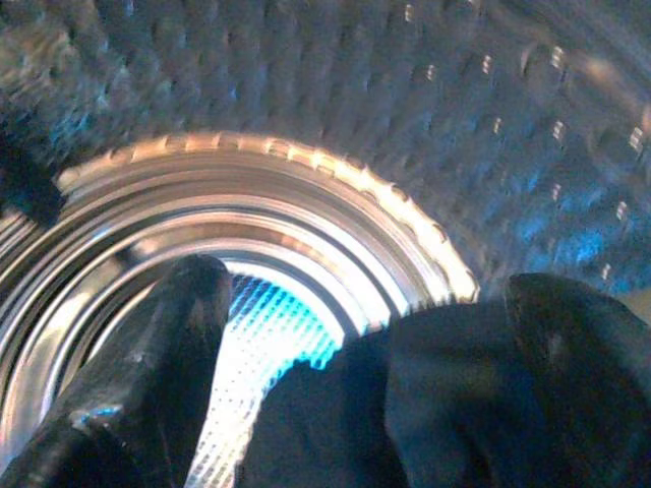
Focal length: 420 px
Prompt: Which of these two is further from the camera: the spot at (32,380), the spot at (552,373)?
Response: the spot at (32,380)

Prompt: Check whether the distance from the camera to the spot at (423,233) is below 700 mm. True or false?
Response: True

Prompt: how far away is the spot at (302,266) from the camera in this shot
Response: Roughly 535 mm from the viewpoint.

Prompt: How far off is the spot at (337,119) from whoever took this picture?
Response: The depth is 443 mm.

